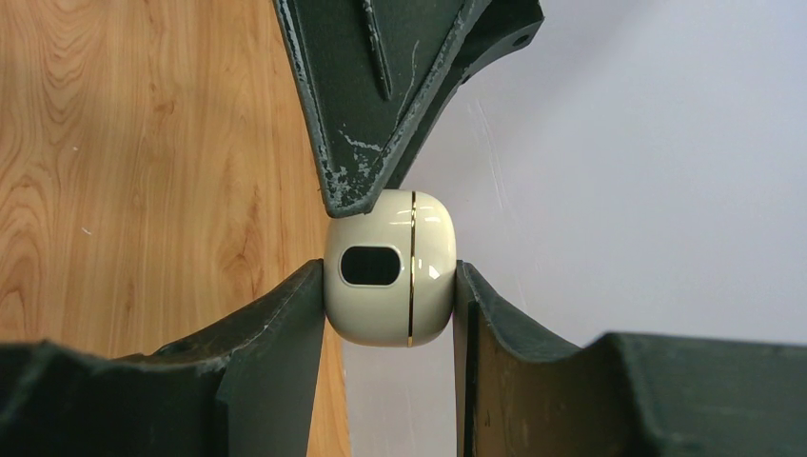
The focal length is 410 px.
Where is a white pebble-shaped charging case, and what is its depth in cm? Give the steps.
Position in the image: (390, 249)
Edge pixels: (390, 189), (390, 346)
Size in pixels = 346 - 189 = 157 px
Actual size ≈ 5.2 cm
Depth = focal length · actual size / size in pixels = 410 · 5.2 / 157 = 13.6 cm
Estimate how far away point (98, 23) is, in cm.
34.8
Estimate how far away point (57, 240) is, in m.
0.28
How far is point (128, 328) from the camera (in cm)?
30.6
